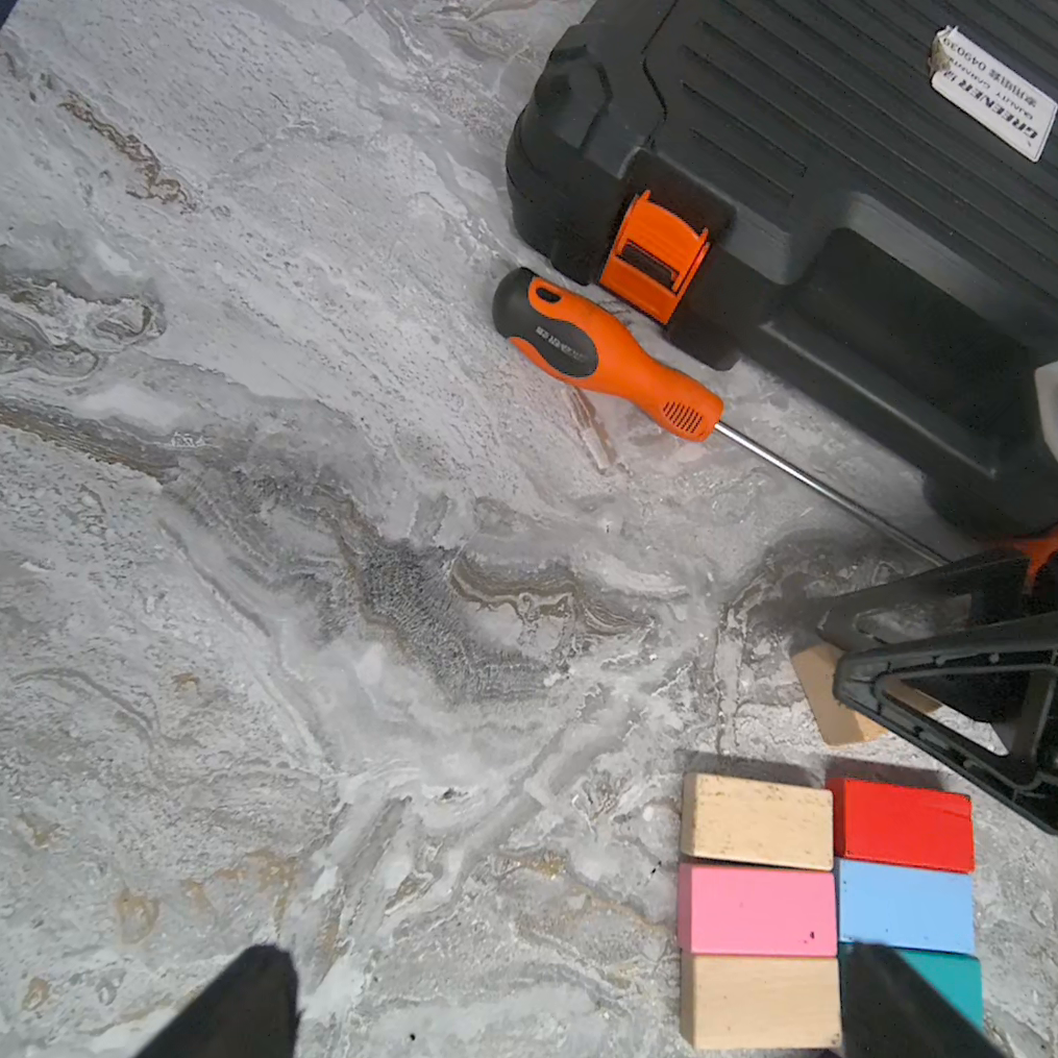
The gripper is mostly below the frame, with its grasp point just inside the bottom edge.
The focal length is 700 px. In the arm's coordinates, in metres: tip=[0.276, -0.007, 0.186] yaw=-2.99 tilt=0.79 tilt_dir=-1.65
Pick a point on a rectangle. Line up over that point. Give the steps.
Rectangle: at (744, 909)
Where the gripper would land: (464, 882)
Offset right in the image ≈ 0.106 m
Offset up in the image ≈ -0.010 m
Image right, in the arm's axes = (cos(yaw), sin(yaw)) = (cos(-2.99), sin(-2.99)) = (-0.989, -0.151)
Image up, in the arm's axes = (-sin(yaw), cos(yaw)) = (0.151, -0.989)
Move = offset right · image right + offset up · image up = 0.106 · (-0.989, -0.151) + (-0.010) · (0.151, -0.989) = (-0.106, -0.006) m
New position = tip + move = (0.276, -0.007) + (-0.106, -0.006) = (0.170, -0.013) m
Length of the move = √((-0.106)² + (-0.006)²) = 0.106 m
Already lined up (within 0.02 m)? 0.106 ≥ 0.02, so no
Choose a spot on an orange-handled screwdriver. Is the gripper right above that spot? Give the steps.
Orange-handled screwdriver: at (570, 336)
Where the gripper would land: (464, 882)
Offset right in the image ≈ 0.033 m
Offset up in the image ≈ 0.203 m
Image right, in the arm's axes = (cos(yaw), sin(yaw)) = (cos(-2.99), sin(-2.99)) = (-0.989, -0.151)
Image up, in the arm's axes = (-sin(yaw), cos(yaw)) = (0.151, -0.989)
Move = offset right · image right + offset up · image up = 0.033 · (-0.989, -0.151) + 0.203 · (0.151, -0.989) = (-0.002, -0.206) m
New position = tip + move = (0.276, -0.007) + (-0.002, -0.206) = (0.274, -0.213) m
Length of the move = √((-0.002)² + (-0.206)²) = 0.206 m
Lined up (within 0.02 m)? 0.206 ≥ 0.02, so no
